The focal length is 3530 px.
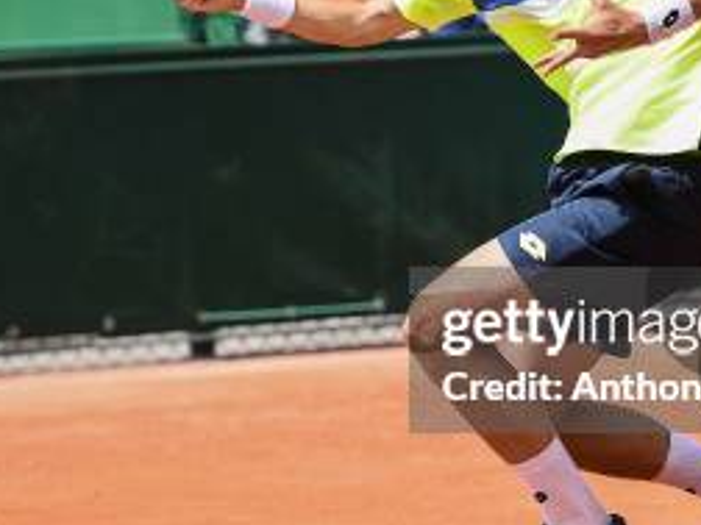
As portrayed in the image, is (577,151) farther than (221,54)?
No

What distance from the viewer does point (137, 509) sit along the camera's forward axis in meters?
9.34

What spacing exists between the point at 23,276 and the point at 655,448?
5.16 m

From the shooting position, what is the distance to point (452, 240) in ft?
41.2

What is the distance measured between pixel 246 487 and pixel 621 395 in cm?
160

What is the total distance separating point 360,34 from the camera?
7.33 m

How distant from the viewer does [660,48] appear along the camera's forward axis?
7.12 m

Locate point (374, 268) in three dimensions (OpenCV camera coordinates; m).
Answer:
(0.08, 0.02, 12.50)

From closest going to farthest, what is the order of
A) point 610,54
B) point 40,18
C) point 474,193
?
point 610,54 → point 474,193 → point 40,18

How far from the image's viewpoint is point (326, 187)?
1239 centimetres

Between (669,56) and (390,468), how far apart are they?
303 centimetres

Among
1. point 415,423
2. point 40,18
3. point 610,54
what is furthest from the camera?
point 40,18

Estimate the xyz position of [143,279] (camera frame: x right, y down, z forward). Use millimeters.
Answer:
(-713, 58, 12140)

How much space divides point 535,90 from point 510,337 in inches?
229

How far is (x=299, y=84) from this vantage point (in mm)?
12315

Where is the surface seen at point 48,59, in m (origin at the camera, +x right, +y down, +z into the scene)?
(-1.03, -0.70, 12.06)

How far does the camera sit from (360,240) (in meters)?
12.5

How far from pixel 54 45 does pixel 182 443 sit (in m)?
2.08

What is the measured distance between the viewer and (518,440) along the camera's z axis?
6997 millimetres

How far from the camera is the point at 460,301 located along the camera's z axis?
22.9ft

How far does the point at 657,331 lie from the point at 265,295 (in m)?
1.61
